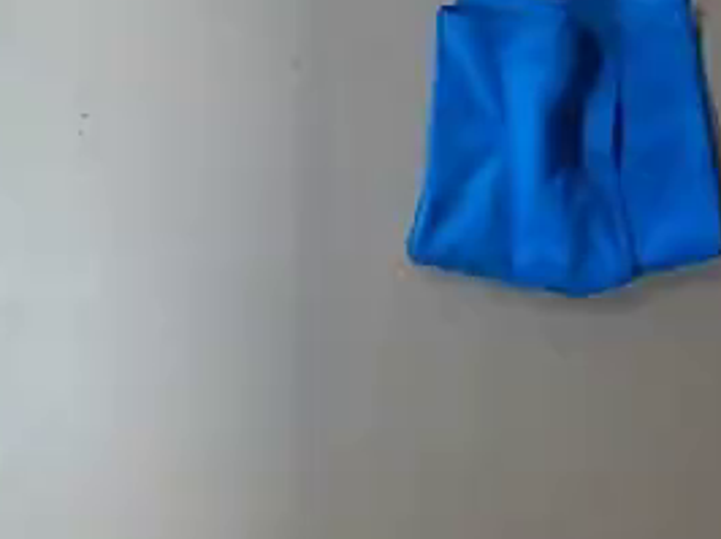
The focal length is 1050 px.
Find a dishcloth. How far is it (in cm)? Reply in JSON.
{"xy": [570, 136], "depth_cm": 52.9}
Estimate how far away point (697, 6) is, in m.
0.529
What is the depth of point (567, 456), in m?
0.588
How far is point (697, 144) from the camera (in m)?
0.538
